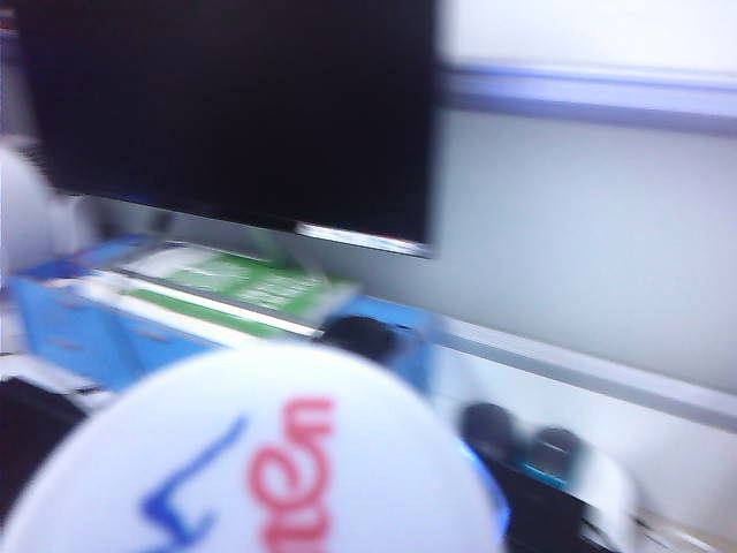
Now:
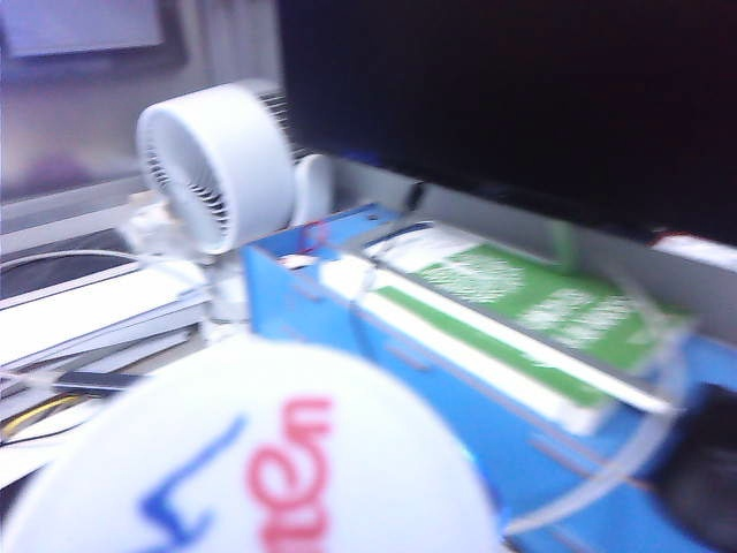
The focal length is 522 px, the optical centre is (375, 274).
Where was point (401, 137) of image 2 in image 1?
[140, 177]
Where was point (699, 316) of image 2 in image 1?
[360, 283]
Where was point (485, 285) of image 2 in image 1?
[217, 280]
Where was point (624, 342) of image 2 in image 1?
[307, 302]
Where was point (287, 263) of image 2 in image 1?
[56, 285]
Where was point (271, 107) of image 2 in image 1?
[29, 158]
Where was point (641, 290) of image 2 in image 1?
[323, 272]
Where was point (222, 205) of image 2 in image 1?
out of view
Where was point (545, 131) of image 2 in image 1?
[232, 168]
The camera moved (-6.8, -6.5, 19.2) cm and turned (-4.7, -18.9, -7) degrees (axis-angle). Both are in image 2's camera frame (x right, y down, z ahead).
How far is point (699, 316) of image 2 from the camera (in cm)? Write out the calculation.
Match in image 1: (360, 283)
Lens distortion: small
With the camera's turn undone = (360, 283) rotated by (4.7, 18.9, 7) degrees = (539, 248)
Parallax in x = 539 - 699 = -160 px
Pixels from centre = 539 - 375 = 164 px
Depth = (focal length * move right - pixels from centre * move ahead) / parallax = (522 * (-6.8) - 164 * 19.2) / (-160) = (-3549.6 - 3148.8) / (-160) = -6698.4 / (-160) = 41.9 cm
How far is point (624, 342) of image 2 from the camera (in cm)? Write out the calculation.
Match in image 1: (307, 302)
Lens distortion: small
With the camera's turn undone = (307, 302) rotated by (4.7, 18.9, 7) degrees = (480, 261)
Parallax in x = 480 - 624 = -144 px
Pixels from centre = 480 - 375 = 105 px
Depth = (focal length * move right - pixels from centre * move ahead) / parallax = (522 * (-6.8) - 105 * 19.2) / (-144) = (-3549.6 - 2016) / (-144) = -5565.6 / (-144) = 38.7 cm
